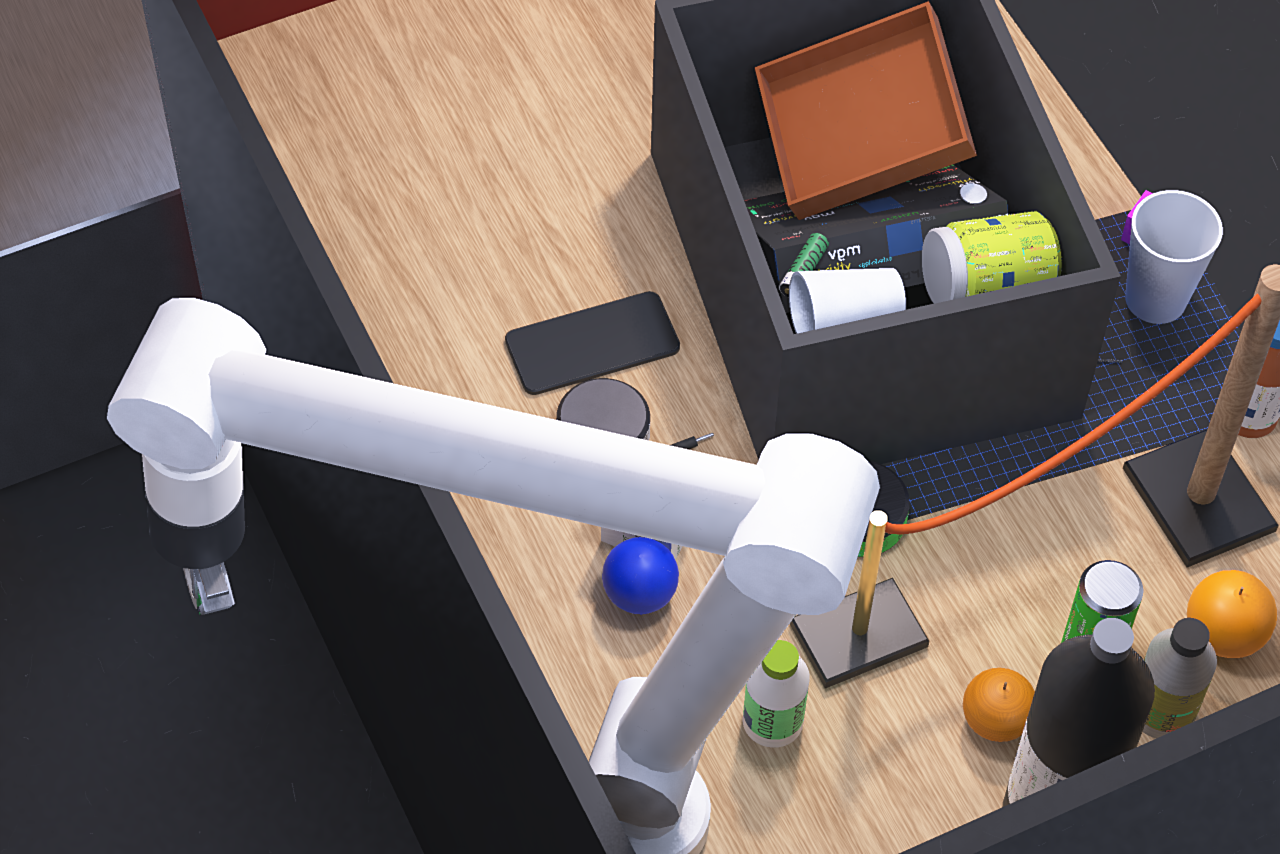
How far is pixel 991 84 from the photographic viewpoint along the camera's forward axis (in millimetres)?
2507

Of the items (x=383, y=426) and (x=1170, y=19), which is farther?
(x=1170, y=19)

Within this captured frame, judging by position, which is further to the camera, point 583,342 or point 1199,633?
point 583,342

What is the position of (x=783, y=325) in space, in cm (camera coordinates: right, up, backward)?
(12.0, 8.5, -228.5)

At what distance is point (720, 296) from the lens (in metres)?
2.481

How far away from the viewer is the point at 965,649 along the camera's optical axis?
7.776 ft

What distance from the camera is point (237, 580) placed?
10.652ft

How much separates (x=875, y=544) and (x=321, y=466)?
687 millimetres

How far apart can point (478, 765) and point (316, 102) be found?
2.271 ft

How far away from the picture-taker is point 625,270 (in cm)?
258.8

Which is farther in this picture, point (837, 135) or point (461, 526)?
point (837, 135)

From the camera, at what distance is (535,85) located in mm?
2712

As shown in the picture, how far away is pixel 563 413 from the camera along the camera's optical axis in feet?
8.059

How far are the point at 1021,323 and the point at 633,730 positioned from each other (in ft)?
1.716

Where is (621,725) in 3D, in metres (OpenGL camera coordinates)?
(-0.014, -0.232, -2.124)

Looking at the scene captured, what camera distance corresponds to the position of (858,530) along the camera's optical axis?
1.794m

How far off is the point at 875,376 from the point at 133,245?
106.0 centimetres
